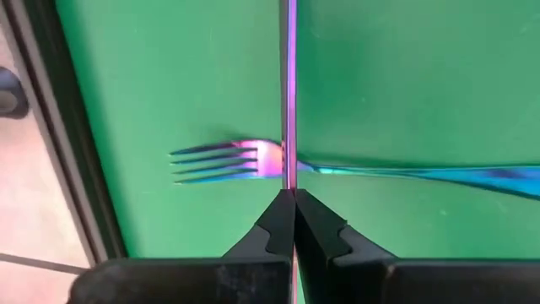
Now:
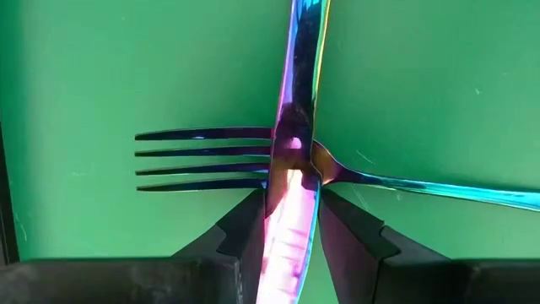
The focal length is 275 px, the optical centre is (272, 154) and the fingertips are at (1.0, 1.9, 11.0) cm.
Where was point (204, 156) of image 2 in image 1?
[214, 161]
